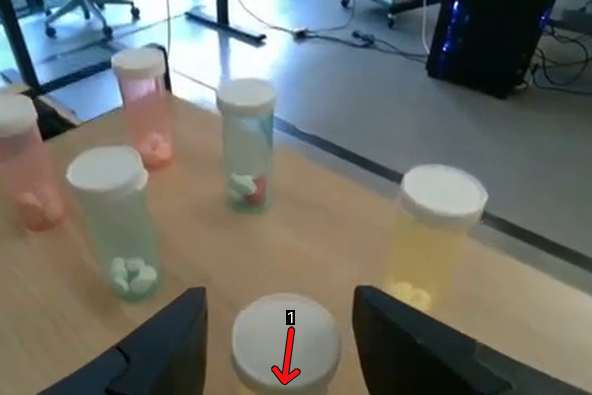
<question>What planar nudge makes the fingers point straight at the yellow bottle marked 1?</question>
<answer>About 2 mm to the left and 12 mm down.</answer>
